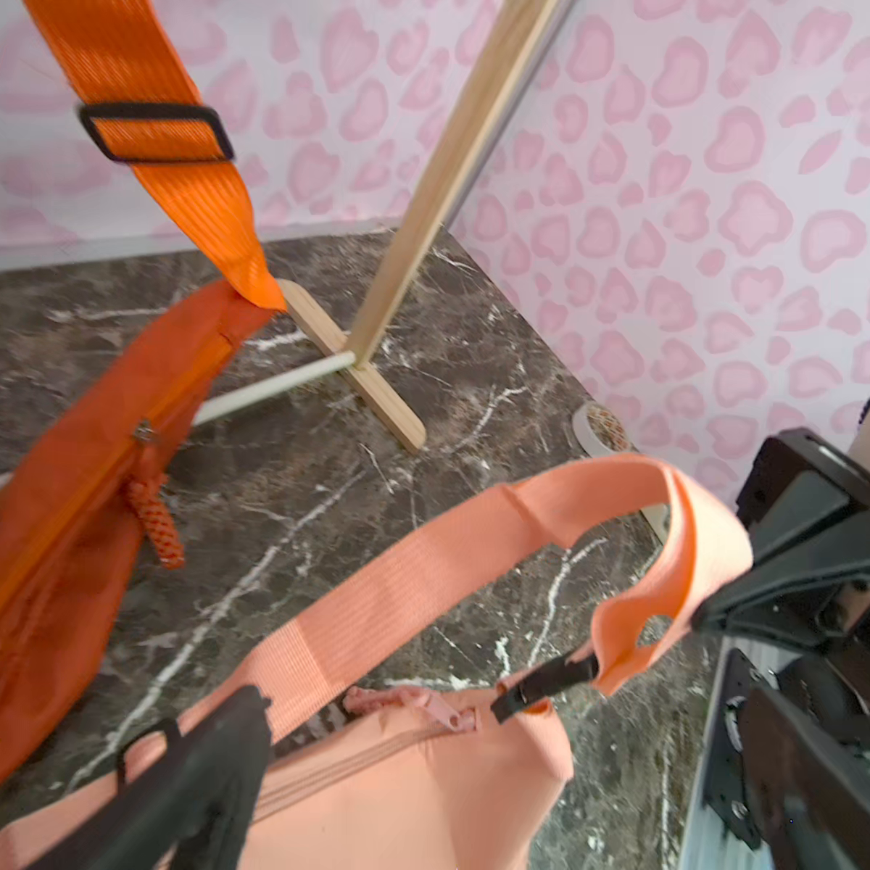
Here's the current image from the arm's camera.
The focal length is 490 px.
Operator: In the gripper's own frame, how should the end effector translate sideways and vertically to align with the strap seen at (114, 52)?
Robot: Left: 12.2 centimetres, up: 11.9 centimetres
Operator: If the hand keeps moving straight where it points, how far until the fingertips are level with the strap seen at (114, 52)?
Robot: 12.5 centimetres
